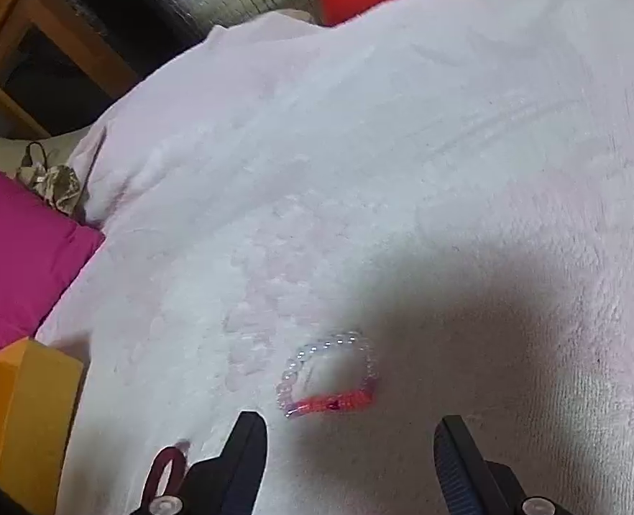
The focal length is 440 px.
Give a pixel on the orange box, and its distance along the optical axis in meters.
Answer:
(12,434), 0.285 meters

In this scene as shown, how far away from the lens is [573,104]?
221 mm

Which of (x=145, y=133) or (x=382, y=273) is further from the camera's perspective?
(x=145, y=133)

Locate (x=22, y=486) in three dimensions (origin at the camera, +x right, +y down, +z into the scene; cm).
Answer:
(-25.4, 18.2, 27.4)

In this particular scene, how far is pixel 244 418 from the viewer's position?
0.115 meters

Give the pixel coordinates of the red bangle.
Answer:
(164, 470)

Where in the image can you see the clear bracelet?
[331, 376]

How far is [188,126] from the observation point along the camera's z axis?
1.871ft

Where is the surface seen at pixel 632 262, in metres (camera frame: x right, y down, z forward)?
(0.133, -0.002, 0.152)

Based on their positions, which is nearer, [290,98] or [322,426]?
[322,426]

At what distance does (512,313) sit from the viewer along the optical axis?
0.567 feet

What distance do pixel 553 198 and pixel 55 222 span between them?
660 millimetres

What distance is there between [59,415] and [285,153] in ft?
1.008

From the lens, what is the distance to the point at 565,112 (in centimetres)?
22.1

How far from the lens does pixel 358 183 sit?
28.4 centimetres

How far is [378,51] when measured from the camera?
0.408m

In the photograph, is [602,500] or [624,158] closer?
[602,500]

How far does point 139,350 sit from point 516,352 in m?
0.285

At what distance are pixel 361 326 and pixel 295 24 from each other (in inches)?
20.57

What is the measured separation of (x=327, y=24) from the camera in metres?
0.646
